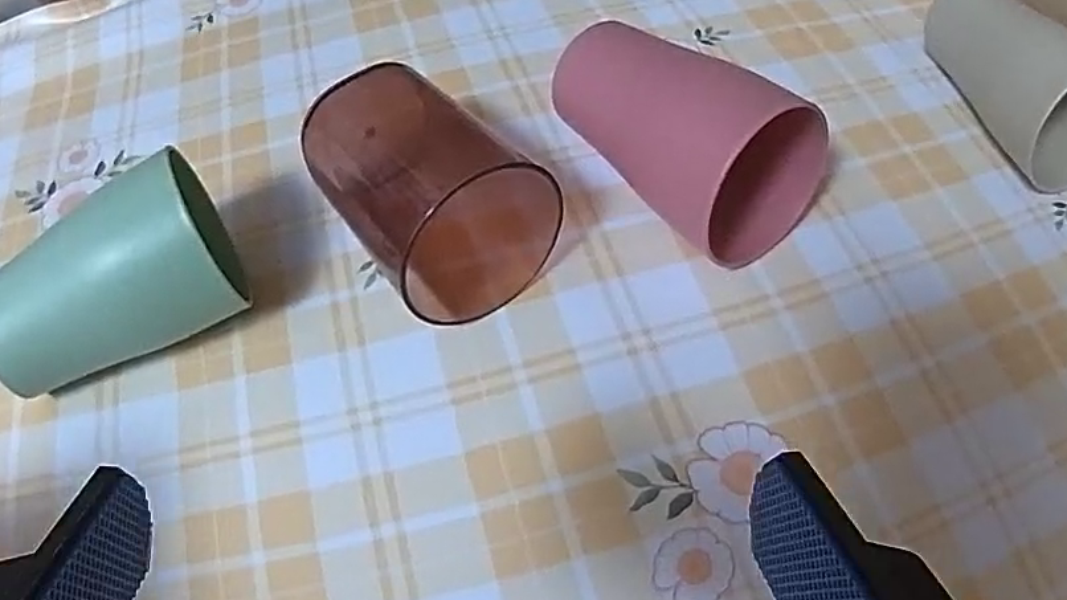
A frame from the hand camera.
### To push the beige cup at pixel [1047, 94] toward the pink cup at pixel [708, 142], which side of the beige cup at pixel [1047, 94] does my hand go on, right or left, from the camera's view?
right

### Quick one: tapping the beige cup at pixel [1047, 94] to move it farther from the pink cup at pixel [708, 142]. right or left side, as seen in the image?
left

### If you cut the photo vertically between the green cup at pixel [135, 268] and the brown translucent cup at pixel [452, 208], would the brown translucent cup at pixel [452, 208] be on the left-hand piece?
no

